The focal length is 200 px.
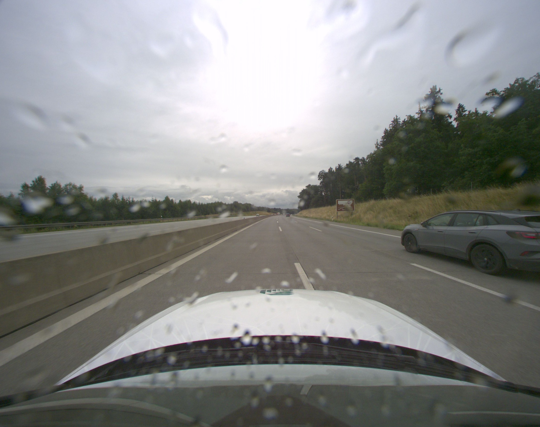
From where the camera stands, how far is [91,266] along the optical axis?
395cm

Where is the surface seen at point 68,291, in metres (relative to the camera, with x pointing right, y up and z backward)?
(-3.47, -1.32, -3.42)

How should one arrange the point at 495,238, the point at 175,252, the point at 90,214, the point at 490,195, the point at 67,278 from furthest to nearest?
the point at 90,214 > the point at 490,195 > the point at 175,252 > the point at 495,238 > the point at 67,278

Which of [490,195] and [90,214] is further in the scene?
[90,214]

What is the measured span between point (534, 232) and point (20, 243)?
2125 centimetres

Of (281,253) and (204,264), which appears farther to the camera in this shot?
(281,253)

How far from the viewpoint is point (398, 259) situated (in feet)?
21.5

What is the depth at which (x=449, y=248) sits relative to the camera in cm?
612

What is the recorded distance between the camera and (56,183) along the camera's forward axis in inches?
1976

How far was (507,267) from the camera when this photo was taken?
183 inches

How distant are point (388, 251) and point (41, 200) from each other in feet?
236

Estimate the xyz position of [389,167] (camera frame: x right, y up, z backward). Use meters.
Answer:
(25.03, 9.53, -43.52)

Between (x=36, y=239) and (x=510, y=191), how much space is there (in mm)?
35235

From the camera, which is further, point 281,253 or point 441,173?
point 441,173

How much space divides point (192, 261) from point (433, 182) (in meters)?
47.9

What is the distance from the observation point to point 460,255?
18.7 ft

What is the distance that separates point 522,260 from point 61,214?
7128 cm

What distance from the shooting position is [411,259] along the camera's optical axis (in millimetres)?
6613

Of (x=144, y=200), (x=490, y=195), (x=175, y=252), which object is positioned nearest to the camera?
(x=175, y=252)

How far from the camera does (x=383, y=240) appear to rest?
11.0 metres

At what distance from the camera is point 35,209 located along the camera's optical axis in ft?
152

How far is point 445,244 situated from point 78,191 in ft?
268

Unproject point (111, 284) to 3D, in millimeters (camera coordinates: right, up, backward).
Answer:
(-3443, -1517, -4301)
